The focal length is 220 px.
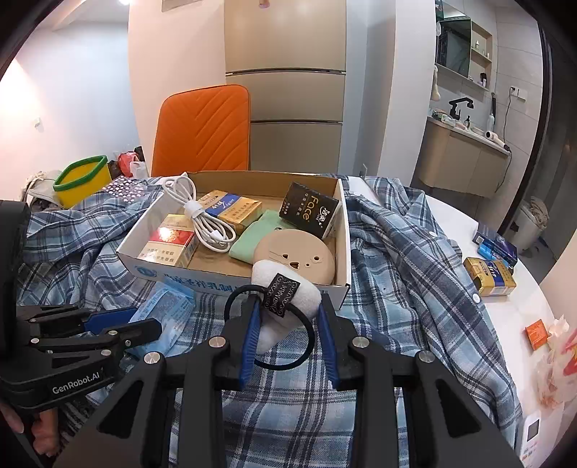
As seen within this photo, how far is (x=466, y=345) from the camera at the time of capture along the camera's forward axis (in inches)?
5.18

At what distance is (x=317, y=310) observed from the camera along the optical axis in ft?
0.351

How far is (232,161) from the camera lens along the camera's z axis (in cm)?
54.4

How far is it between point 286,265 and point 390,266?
114mm

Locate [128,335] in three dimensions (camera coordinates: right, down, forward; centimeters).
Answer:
(-11.2, 6.5, 11.6)

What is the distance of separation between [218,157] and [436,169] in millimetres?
1177

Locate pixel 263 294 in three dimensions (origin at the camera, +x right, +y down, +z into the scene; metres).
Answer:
(-0.013, 0.026, 0.110)

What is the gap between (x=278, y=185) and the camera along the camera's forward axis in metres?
0.311

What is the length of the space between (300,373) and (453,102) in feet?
5.958

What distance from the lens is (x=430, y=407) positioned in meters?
0.040

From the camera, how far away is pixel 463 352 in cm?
12.8

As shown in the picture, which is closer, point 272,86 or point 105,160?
point 105,160

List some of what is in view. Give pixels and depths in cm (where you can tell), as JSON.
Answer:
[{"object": "pack", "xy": [164, 306], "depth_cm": 15.3}, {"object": "yellow tub", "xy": [81, 180]}]

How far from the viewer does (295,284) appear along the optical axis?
109 millimetres

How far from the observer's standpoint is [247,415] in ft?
0.368

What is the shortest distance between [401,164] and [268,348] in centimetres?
123.1

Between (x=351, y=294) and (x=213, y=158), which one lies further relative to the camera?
(x=213, y=158)

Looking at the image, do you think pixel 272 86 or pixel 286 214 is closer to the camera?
pixel 286 214
